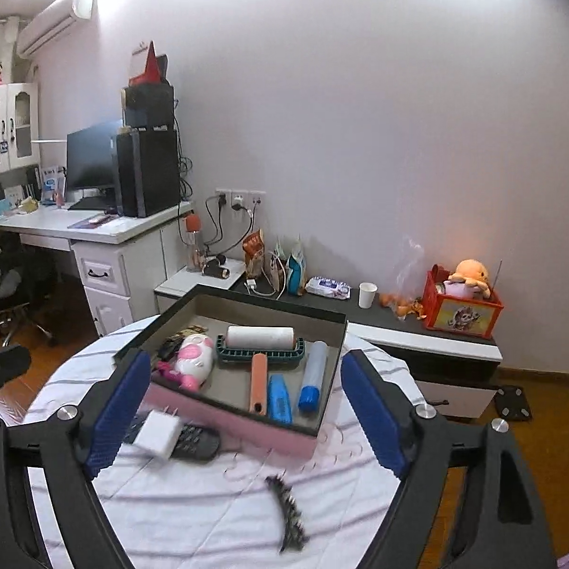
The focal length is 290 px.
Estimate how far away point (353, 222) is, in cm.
112.9
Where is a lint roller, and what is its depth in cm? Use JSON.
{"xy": [260, 336], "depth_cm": 42.4}
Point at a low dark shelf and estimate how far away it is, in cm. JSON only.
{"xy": [415, 323], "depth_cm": 99.8}
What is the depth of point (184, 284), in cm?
123.5
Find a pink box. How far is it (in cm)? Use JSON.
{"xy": [231, 414], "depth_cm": 29.3}
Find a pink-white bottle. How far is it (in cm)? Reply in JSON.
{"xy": [195, 355], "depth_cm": 38.3}
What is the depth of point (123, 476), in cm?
24.9
